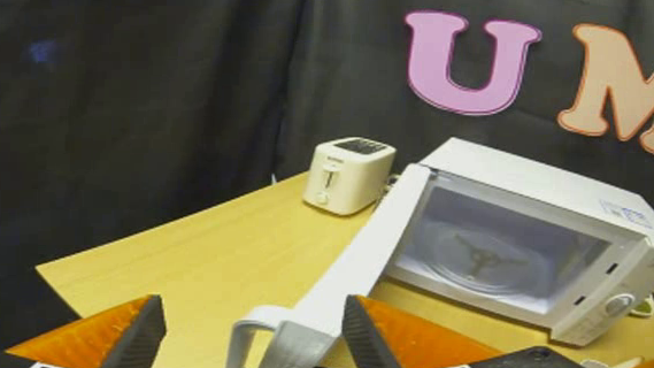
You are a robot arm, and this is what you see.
**Ranking pixel (135, 37) and pixel (458, 343) by distance from the camera, which comes out farther?
A: pixel (135, 37)
B: pixel (458, 343)**
A: pixel (135, 37)

**Would pixel (401, 359) be more than 5 centimetres from the camera in this shot?
A: Yes
B: No**
A: Yes

**Is pixel (294, 246) nearer the camera than pixel (520, 312), or is it the reverse?
A: pixel (520, 312)
B: pixel (294, 246)**
A: pixel (520, 312)

**Pixel (552, 58) is how far from the camera?
A: 183.6 centimetres
B: 107.3 centimetres
C: 62.7 centimetres
D: 36.6 centimetres**
C: 62.7 centimetres

**Pixel (547, 81) is how far from the camera?
A: 32.7 centimetres
B: 64.7 centimetres**
B: 64.7 centimetres

**What's the length of the vector from pixel (294, 246) to pixel (552, 58)?
A: 136.5 centimetres
B: 67.5 centimetres
C: 33.4 centimetres
D: 16.5 centimetres**
B: 67.5 centimetres

